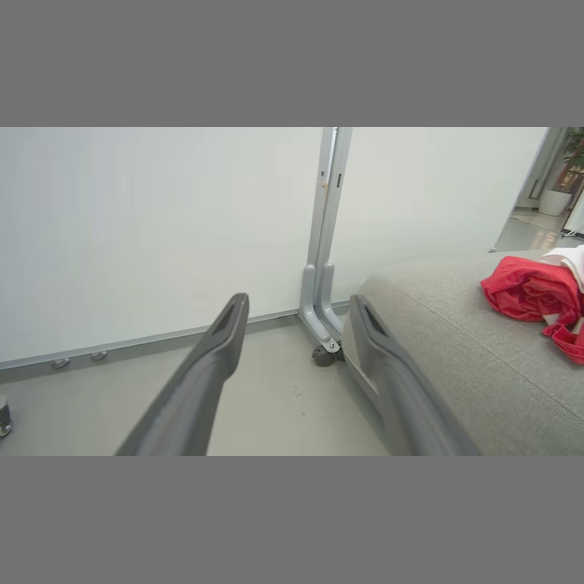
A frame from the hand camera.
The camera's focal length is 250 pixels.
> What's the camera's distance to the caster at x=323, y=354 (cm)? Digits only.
74.1
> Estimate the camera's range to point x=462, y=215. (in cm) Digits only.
100.6
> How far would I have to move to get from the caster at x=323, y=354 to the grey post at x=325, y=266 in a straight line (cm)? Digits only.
28.5
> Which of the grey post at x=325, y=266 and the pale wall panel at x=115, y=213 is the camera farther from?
grey post
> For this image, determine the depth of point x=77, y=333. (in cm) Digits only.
61.5
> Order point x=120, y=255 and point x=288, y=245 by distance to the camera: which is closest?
point x=120, y=255
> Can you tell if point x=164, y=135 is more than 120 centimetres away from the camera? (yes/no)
No
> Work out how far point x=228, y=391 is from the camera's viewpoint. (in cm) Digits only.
65.8
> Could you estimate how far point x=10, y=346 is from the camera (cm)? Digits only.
56.1
